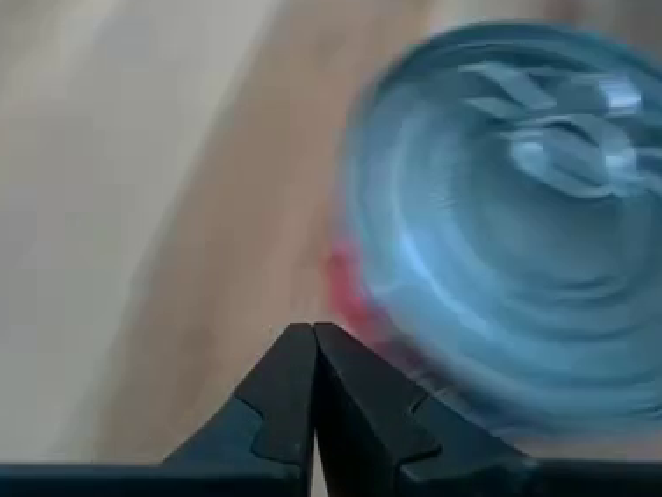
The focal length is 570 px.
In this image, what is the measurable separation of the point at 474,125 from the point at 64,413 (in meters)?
0.108

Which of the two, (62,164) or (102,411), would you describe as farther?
(62,164)

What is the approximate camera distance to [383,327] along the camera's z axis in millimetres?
118

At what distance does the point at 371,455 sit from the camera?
68 millimetres

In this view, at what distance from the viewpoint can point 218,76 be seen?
0.151 metres

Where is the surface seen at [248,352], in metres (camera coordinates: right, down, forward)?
(-0.018, 0.022, 0.122)

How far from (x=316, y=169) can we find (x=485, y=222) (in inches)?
1.71

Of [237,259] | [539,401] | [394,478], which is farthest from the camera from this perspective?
[237,259]

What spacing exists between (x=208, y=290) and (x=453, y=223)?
0.181 feet

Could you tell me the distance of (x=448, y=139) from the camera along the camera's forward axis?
129mm

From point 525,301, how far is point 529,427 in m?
0.025

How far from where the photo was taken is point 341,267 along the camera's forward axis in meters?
0.134

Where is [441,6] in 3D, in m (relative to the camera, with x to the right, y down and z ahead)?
(0.032, -0.072, 0.174)

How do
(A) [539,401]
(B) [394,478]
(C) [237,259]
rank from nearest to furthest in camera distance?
1. (B) [394,478]
2. (A) [539,401]
3. (C) [237,259]

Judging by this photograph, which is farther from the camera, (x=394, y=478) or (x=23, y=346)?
(x=23, y=346)

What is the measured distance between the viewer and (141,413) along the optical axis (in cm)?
11.3

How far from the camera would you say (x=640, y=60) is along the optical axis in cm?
13.3

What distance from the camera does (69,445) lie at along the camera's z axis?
108 mm

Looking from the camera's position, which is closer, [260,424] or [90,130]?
[260,424]

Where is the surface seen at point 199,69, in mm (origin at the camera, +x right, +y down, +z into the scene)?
(-36, -48, 151)

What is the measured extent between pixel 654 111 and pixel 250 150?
0.298ft

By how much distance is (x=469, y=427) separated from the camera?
0.221 ft

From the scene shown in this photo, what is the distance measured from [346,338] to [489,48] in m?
0.077
